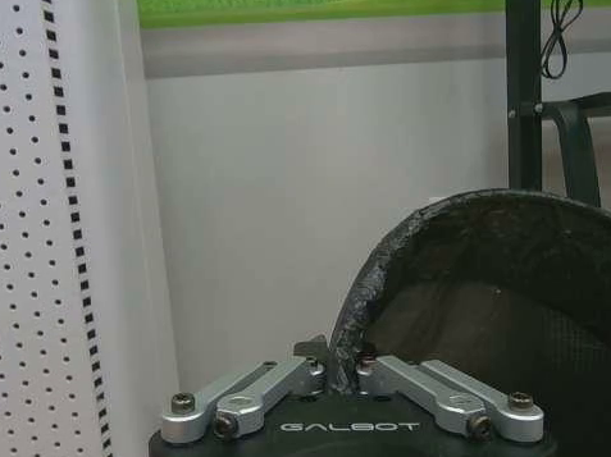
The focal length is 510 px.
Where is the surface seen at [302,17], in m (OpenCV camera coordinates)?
(-0.005, -0.369, 0.886)

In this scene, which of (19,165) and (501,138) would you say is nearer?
(19,165)

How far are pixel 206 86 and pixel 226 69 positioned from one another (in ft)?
0.144

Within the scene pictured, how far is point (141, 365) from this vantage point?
43.1 cm

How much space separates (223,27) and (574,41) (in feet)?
2.176

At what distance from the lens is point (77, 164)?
1.252 feet

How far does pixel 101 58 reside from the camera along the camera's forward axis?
0.390 m

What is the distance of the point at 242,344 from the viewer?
0.944 meters

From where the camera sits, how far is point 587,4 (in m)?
0.964

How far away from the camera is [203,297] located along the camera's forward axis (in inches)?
36.27

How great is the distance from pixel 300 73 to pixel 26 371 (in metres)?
0.669

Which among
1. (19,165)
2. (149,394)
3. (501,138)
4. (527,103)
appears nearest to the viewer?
(19,165)

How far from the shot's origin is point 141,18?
2.756ft

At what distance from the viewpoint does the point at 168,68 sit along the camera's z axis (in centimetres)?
86.1

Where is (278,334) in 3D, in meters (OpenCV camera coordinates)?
(-0.051, 0.200, 0.951)

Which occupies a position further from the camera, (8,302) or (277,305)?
(277,305)

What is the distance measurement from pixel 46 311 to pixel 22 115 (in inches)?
5.79

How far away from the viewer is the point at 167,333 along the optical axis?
610mm

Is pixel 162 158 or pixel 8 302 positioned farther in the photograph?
pixel 162 158

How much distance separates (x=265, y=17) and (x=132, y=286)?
620 mm

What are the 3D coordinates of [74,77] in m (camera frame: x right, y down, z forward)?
(-0.171, -0.112, 0.375)

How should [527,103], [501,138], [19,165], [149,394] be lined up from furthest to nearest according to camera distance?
[501,138]
[527,103]
[149,394]
[19,165]

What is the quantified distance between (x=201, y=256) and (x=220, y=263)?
0.118 ft
